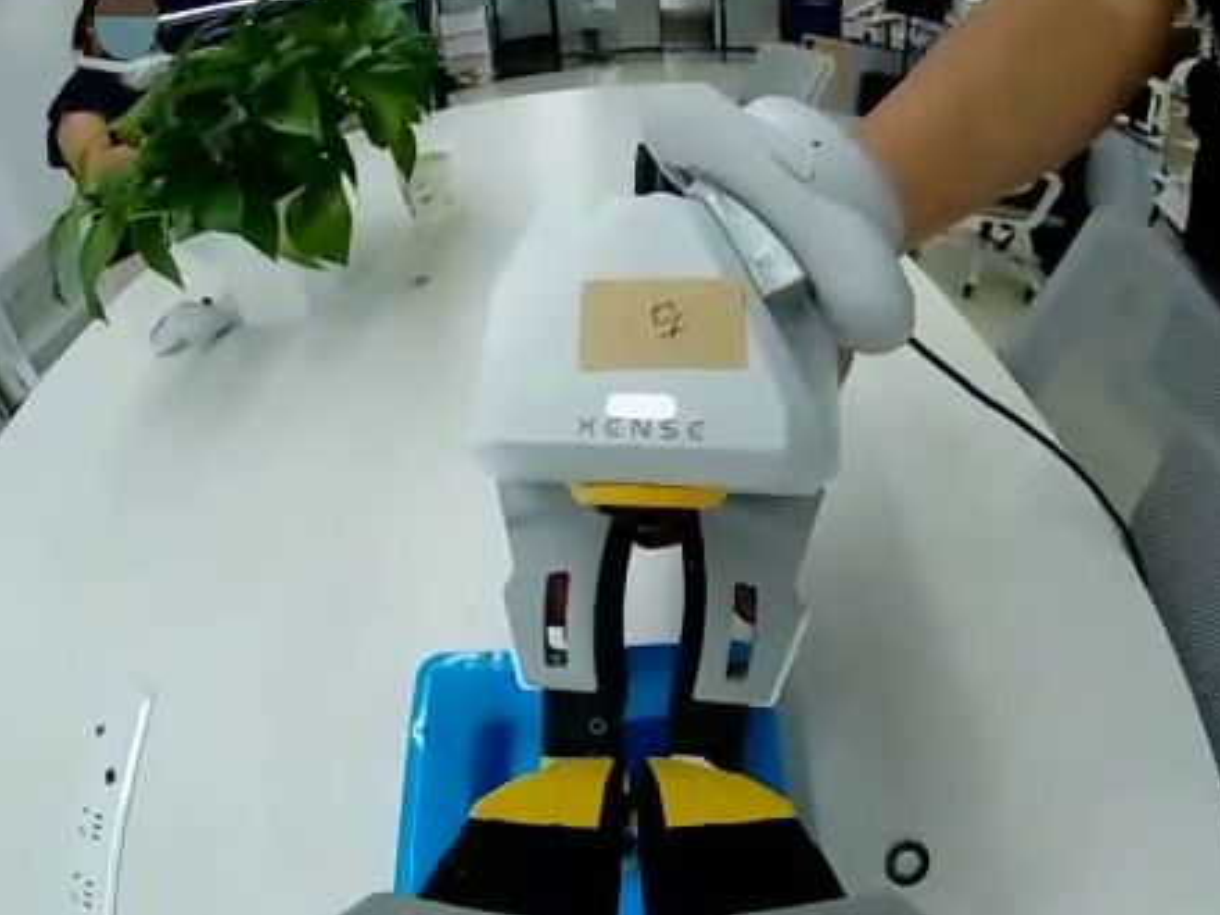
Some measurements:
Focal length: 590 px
- farther from camera: the potted plant or the blue container? Format: JSON
- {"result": "potted plant"}
- Guess how far the tan label is from the lens. (in cm) No need to be exact. Format: JSON
- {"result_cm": 9}
